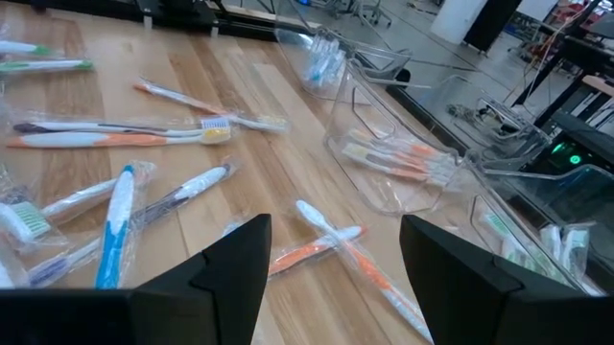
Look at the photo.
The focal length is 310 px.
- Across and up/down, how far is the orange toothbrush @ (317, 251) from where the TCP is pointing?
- Jog 0.1 in left and 4.2 in down.
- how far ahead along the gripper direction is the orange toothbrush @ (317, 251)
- 5.4 in ahead.
